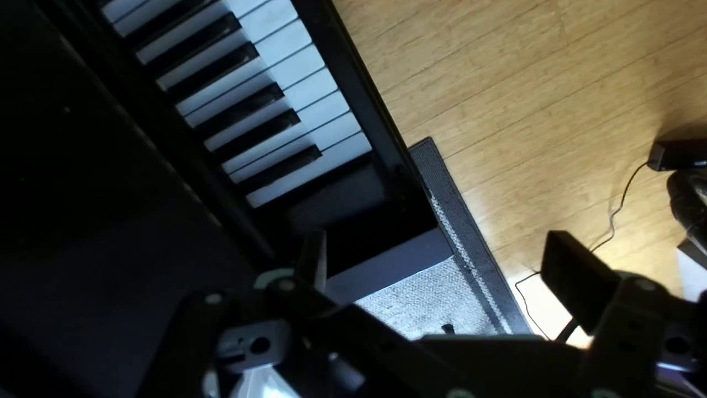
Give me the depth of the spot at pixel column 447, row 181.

Relative to the camera, the spot at pixel column 447, row 181 sits at a depth of 130.5 cm.

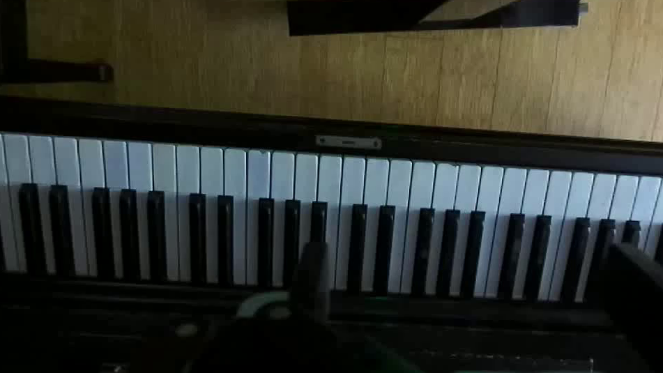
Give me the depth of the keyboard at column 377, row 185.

Relative to the camera, the keyboard at column 377, row 185 sits at a depth of 52.5 cm.

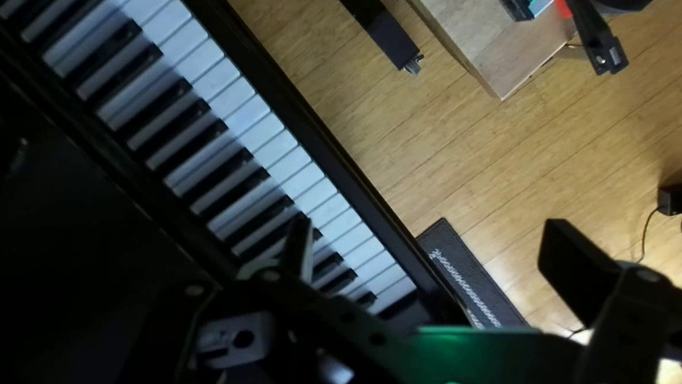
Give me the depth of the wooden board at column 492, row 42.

Relative to the camera, the wooden board at column 492, row 42 sits at a depth of 45.7 cm.

